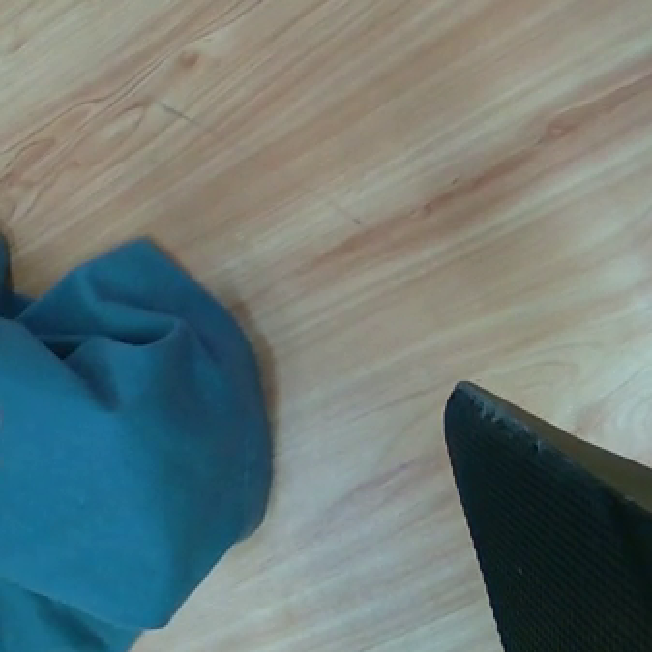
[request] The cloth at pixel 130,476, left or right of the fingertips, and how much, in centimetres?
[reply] Left by 4 centimetres.
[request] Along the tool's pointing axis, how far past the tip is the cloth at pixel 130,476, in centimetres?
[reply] ~5 centimetres.
